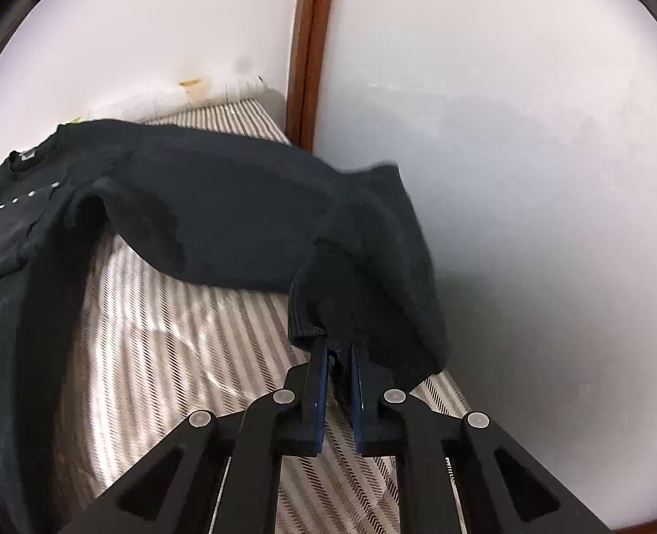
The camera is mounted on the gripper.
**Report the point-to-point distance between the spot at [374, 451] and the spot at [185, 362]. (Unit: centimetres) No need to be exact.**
approximately 11 centimetres

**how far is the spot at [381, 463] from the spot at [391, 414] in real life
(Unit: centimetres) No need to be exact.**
approximately 7 centimetres

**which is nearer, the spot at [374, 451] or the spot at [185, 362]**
the spot at [374, 451]

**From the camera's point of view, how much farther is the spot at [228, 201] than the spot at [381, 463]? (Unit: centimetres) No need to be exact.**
approximately 9 centimetres

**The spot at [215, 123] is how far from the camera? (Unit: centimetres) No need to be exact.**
approximately 31 centimetres

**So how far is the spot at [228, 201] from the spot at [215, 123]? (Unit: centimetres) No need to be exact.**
approximately 20 centimetres

